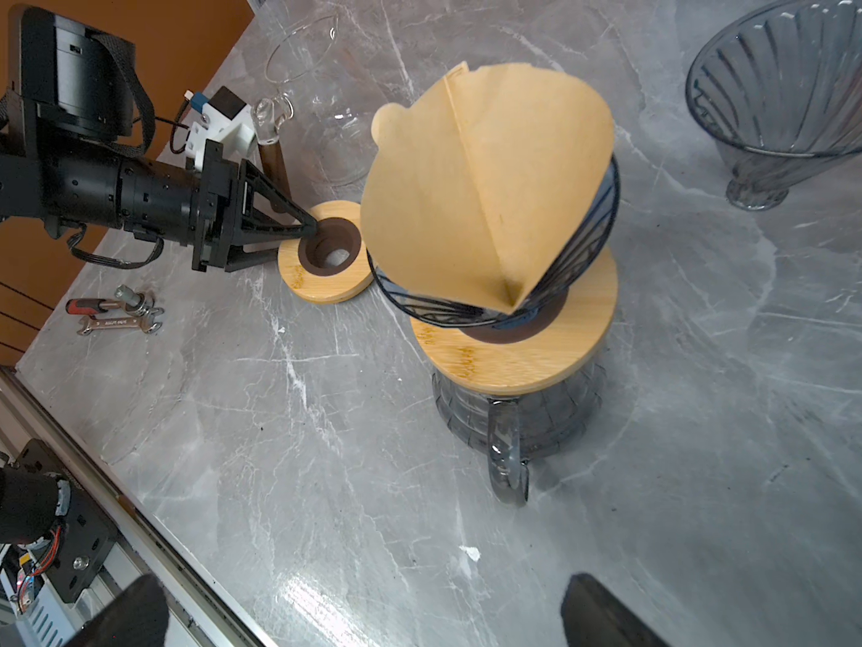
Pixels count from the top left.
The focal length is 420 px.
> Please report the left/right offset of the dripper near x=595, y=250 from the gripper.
Close to 2.9 inches right.
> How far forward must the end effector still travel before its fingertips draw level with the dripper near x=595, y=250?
Looks like 2.8 inches.
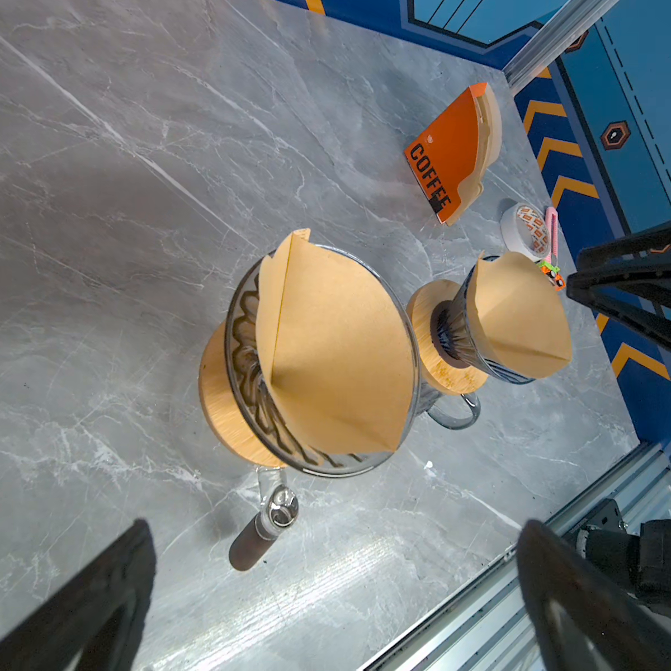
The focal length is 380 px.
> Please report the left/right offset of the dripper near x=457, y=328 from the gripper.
Close to 3.8 inches right.
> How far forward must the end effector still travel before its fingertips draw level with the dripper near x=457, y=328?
Looks like 7.7 inches.
